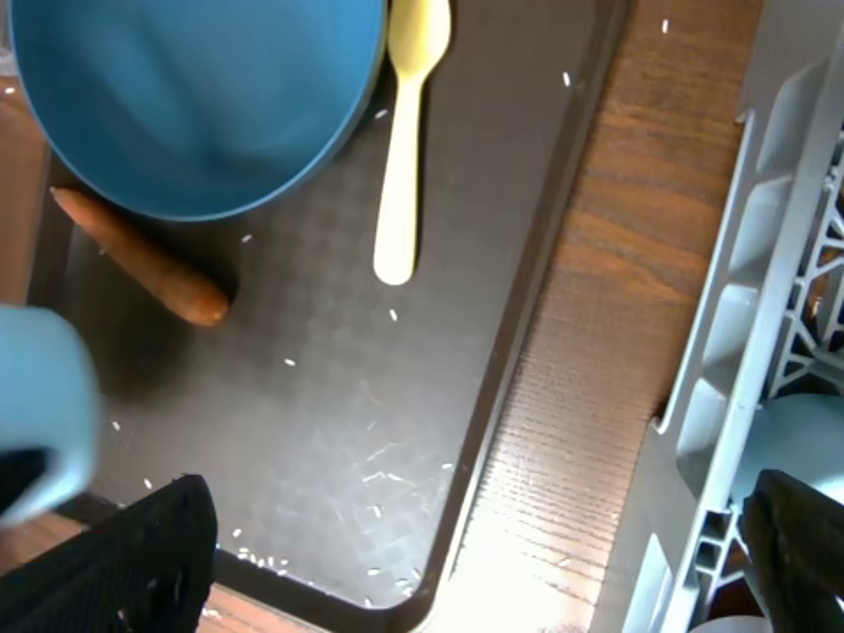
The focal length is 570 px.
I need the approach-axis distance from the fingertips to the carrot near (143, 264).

8.9 in

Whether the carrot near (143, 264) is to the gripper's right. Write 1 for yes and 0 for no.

0

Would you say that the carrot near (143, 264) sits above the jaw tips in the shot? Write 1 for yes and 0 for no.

1

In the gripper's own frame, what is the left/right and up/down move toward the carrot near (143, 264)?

7.2 in left, 1.4 in down

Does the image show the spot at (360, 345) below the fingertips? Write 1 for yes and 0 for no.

0

